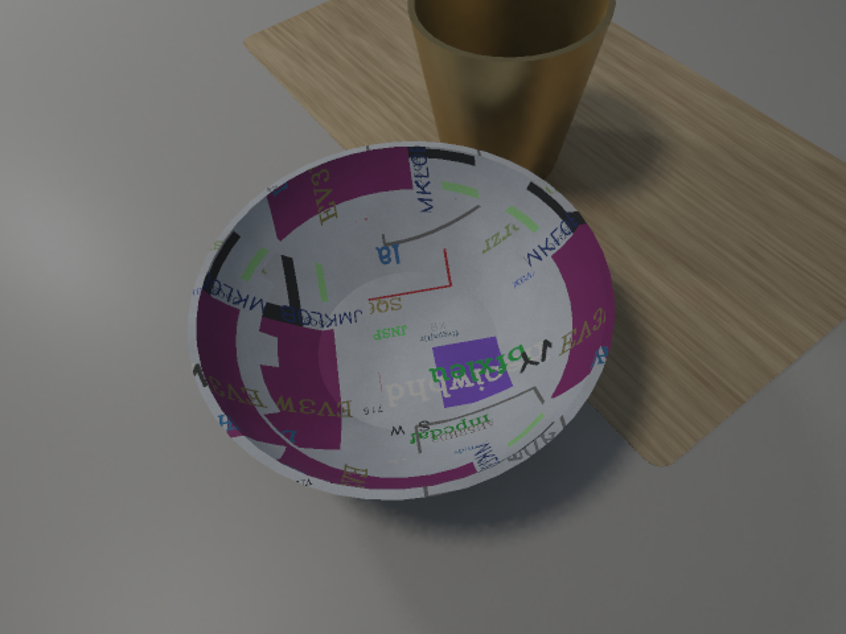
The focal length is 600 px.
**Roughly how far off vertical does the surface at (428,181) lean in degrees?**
About 35°

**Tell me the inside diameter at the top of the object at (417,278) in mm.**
About 155 millimeters

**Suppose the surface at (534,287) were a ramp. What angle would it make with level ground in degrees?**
About 45°

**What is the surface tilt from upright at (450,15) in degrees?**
About 9°

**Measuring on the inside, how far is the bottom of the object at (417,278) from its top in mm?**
About 45 millimeters

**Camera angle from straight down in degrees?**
About 32°

